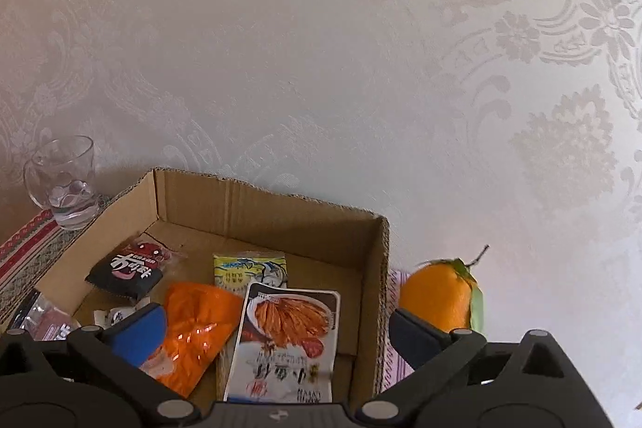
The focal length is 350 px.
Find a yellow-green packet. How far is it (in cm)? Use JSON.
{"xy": [250, 270], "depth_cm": 30.6}
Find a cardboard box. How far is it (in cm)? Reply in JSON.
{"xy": [271, 207], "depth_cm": 34.3}
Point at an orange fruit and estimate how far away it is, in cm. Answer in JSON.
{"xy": [439, 295], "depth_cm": 27.3}
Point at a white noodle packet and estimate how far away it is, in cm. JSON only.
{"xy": [290, 337], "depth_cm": 25.1}
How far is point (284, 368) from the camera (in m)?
0.23
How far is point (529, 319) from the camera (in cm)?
37.2
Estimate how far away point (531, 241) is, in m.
0.32
